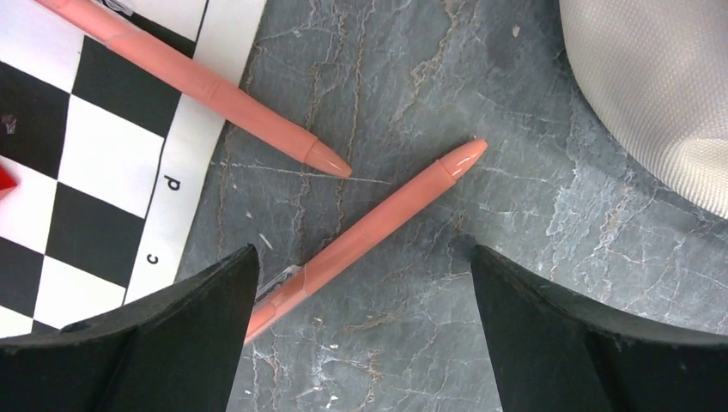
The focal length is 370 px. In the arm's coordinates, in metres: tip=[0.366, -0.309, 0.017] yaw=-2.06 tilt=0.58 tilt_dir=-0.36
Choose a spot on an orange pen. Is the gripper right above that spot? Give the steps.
Orange pen: at (435, 179)
Where the gripper would land: (365, 253)
Offset right in the picture: about 0.026 m
Offset up in the picture: about 0.032 m
Picture right, in the arm's axes = (cos(yaw), sin(yaw)) = (cos(-2.06), sin(-2.06)) = (-0.470, -0.883)
Picture up, in the arm's axes = (-sin(yaw), cos(yaw)) = (0.883, -0.470)
Move = offset right * picture right + offset up * picture up = 0.026 * (-0.470, -0.883) + 0.032 * (0.883, -0.470) = (0.016, -0.038) m
Goal = tip + move = (0.366, -0.309) + (0.016, -0.038) = (0.382, -0.347) m
Length of the move = sqrt(0.016^2 + (-0.038)^2) = 0.041 m
Lined up (within 0.02 m)? 0.041 >= 0.02, so no
